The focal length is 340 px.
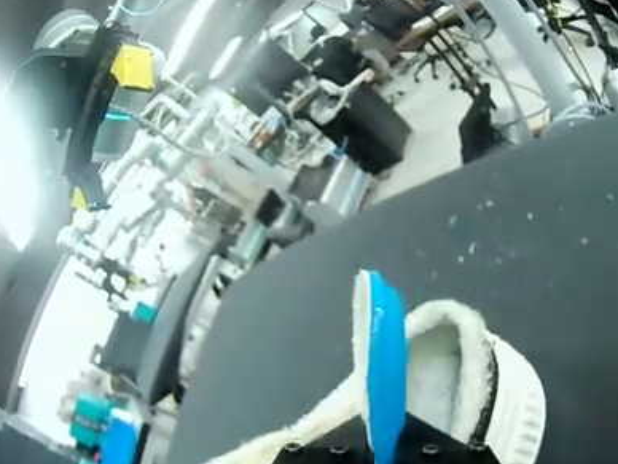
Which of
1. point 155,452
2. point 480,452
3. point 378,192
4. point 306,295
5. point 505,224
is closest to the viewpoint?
point 480,452

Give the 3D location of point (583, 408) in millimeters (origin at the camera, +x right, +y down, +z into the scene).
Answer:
(109, 68, 88)

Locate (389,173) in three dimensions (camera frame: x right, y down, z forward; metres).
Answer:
(0.527, -0.408, 2.220)

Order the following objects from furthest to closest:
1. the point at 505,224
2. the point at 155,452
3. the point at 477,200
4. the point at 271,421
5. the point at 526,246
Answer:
1. the point at 155,452
2. the point at 271,421
3. the point at 477,200
4. the point at 505,224
5. the point at 526,246

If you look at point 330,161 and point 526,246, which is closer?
point 526,246

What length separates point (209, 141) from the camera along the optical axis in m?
1.901

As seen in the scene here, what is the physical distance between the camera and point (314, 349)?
0.911ft

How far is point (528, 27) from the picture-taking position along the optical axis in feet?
2.045

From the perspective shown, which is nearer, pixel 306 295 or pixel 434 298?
pixel 434 298

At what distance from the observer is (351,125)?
2.107 metres

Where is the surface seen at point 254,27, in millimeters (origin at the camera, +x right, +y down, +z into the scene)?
(-1164, -3639, 5170)

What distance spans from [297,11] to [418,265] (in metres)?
5.821

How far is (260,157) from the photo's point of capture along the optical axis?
2197 mm

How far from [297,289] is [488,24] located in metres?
3.630

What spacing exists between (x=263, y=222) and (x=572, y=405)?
247.1 cm

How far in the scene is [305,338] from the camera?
11.91 inches

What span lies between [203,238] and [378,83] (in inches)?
116.62

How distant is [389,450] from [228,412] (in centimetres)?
33.4

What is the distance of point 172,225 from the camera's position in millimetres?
4366

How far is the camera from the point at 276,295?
424 millimetres

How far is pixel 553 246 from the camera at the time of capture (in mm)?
149

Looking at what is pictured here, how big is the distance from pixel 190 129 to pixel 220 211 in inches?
97.51

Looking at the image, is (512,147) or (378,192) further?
(378,192)
